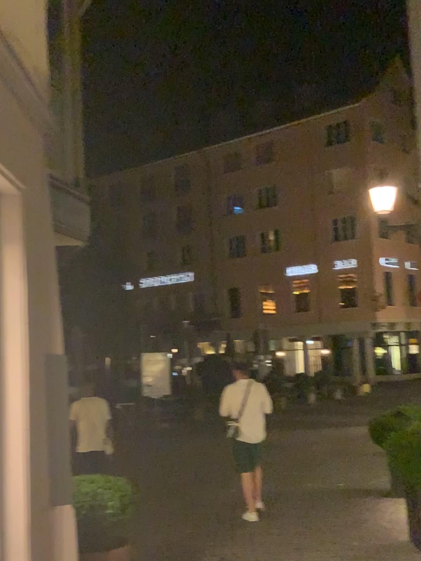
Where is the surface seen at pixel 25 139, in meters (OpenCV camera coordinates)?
(-1.07, -0.82, 3.75)

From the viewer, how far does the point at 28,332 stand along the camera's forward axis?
13.0 ft

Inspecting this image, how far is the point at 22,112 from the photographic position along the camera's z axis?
3683 mm

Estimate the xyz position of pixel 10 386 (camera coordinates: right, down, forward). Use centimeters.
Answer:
(-121, 64, 383)

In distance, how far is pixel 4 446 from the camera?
375 cm

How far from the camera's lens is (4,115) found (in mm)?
3379

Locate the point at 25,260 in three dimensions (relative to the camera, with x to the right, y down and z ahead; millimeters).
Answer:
(-1138, -125, 3947)

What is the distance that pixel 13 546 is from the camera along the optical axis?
366 cm

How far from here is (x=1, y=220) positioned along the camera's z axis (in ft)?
12.5

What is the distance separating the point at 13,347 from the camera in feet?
12.7

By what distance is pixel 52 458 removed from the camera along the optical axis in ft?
13.4

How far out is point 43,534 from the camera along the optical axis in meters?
3.91
